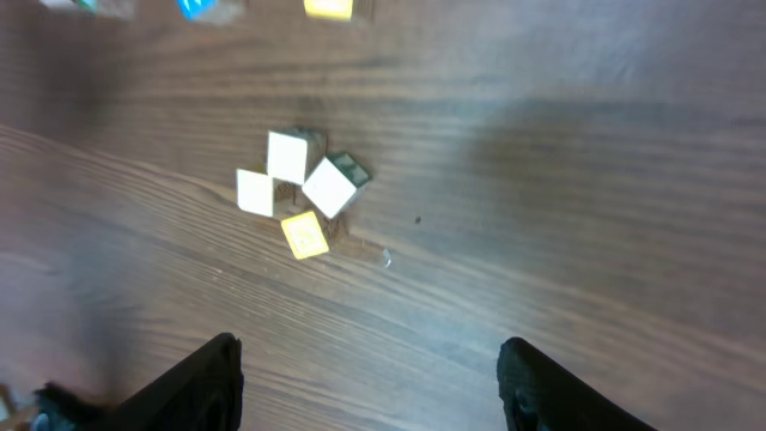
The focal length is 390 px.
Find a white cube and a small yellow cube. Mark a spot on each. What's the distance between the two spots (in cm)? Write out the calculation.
White cube: pixel (339, 180), depth ≈ 25.1 cm
Small yellow cube: pixel (302, 228), depth ≈ 27.3 cm
Offset in the image plane ≈ 4.3 cm
Depth offset = 27.3 − 25.1 = 2.2 cm
Distance = √(offset in the image plane² + depth offset²) = √(4.3² + 2.2²) = 4.8 cm
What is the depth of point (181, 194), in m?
0.347
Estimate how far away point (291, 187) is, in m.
0.295
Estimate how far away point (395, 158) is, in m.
0.265
